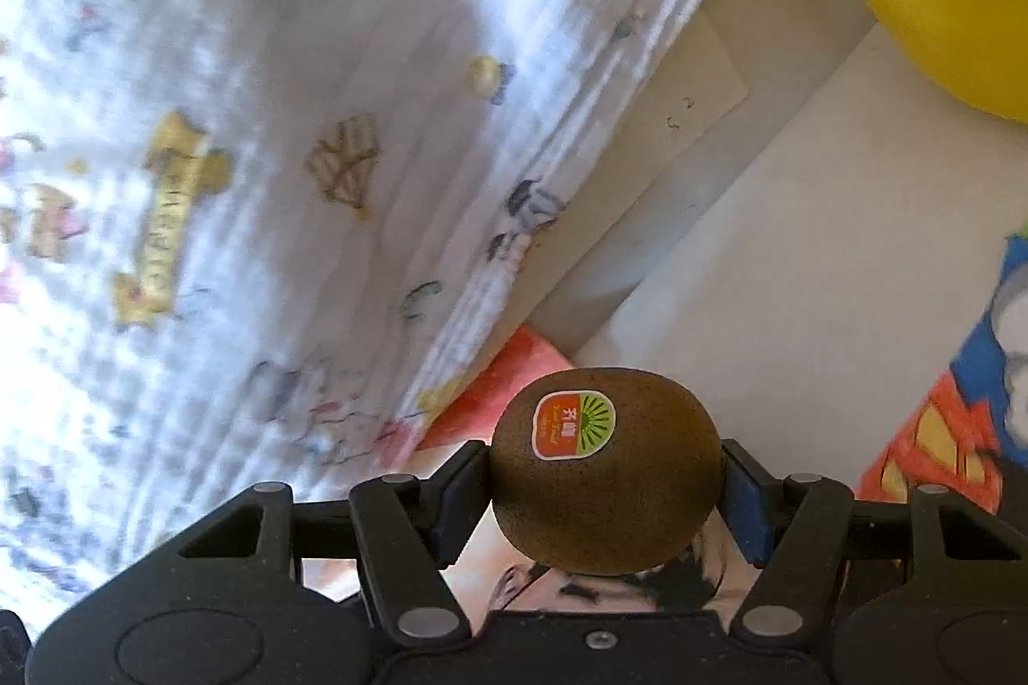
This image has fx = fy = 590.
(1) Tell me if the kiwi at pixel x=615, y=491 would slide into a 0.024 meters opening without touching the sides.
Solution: No
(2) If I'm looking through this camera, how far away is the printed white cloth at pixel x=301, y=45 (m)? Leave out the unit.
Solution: 0.149
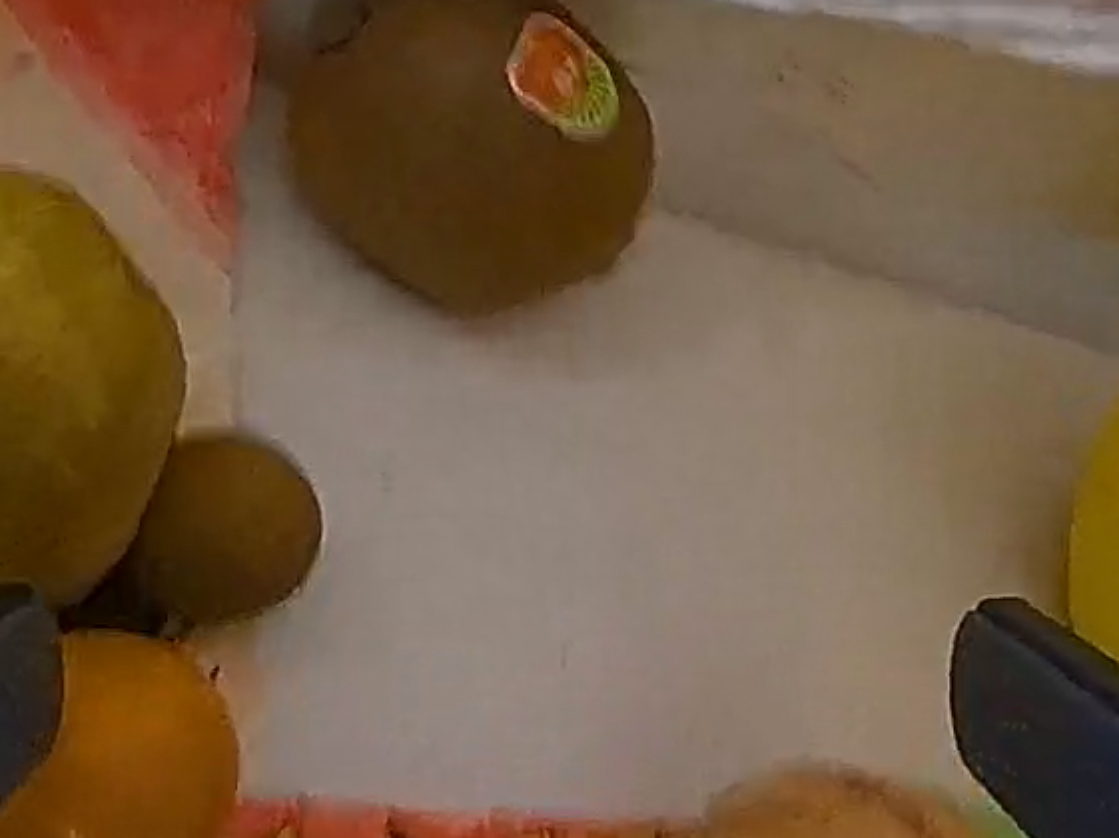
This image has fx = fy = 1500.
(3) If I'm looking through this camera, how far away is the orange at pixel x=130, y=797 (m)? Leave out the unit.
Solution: 0.153
